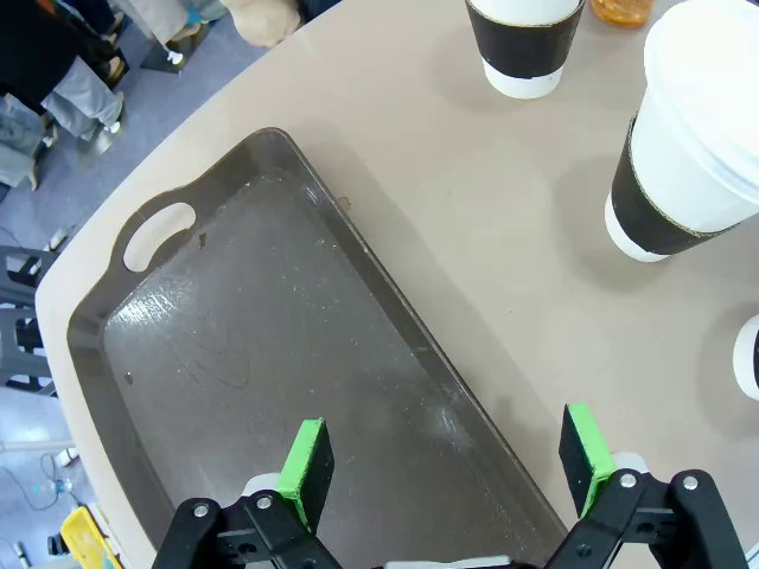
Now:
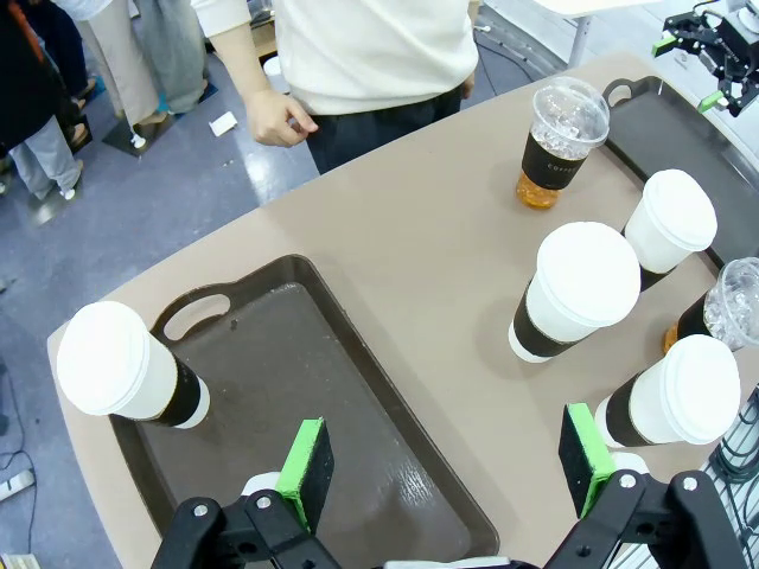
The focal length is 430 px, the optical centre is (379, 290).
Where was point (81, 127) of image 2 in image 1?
[116, 60]
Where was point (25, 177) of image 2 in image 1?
[66, 124]
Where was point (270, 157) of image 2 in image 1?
hidden
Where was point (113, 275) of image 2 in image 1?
hidden
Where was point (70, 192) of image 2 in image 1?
[115, 125]
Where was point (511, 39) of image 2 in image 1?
out of view
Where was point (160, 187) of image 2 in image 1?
[204, 97]
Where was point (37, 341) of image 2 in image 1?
hidden
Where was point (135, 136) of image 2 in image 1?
[171, 54]
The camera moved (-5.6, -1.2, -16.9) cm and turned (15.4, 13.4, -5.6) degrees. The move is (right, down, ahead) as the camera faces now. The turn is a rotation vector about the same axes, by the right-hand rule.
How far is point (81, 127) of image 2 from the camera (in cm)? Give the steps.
Same point in image 1: (116, 60)
Lens distortion: too large to triangulate
Depth by eye ~ 177.3 cm
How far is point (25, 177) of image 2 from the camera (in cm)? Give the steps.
Same point in image 1: (66, 124)
Lens distortion: too large to triangulate
Depth by eye ~ 149.4 cm
